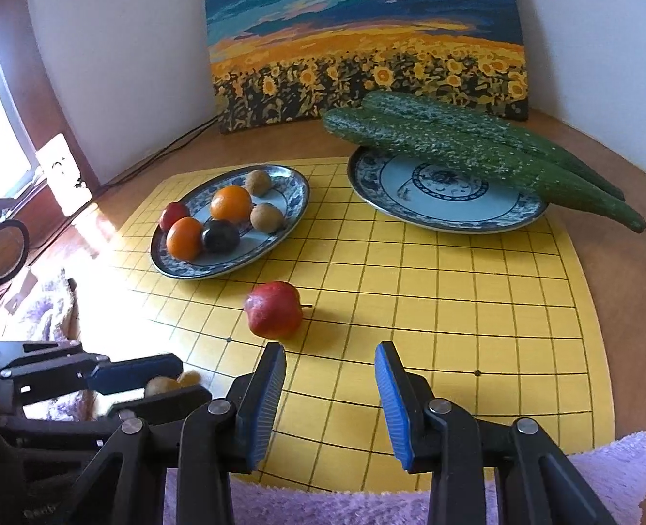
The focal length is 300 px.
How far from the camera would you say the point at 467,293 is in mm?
161

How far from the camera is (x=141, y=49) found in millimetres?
367

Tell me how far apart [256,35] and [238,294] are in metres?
0.413

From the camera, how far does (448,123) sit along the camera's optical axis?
227 mm

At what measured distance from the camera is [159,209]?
31.1 cm

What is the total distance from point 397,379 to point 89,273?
334mm

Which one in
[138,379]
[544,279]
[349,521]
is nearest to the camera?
[349,521]

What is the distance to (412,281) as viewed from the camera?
0.576 feet

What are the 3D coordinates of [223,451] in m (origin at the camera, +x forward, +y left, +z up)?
(0.063, 0.026, -0.048)

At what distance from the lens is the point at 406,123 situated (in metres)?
0.220

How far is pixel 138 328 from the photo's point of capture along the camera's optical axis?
19.1 cm

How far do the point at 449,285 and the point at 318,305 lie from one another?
8.0cm

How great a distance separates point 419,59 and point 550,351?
1.285 ft

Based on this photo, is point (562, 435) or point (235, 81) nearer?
point (562, 435)

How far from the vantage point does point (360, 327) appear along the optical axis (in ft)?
0.529

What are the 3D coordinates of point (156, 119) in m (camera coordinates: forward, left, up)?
(0.470, 0.326, 0.281)

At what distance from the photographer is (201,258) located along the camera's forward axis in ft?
0.727

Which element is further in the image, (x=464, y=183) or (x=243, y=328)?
(x=464, y=183)

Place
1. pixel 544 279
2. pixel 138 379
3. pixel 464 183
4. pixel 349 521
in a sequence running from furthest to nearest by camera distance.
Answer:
pixel 464 183 → pixel 544 279 → pixel 138 379 → pixel 349 521

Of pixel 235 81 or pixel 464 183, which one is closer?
pixel 464 183

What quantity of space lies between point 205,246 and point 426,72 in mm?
366

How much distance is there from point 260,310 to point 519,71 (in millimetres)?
456

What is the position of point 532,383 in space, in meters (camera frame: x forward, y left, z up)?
(0.115, -0.107, -0.061)
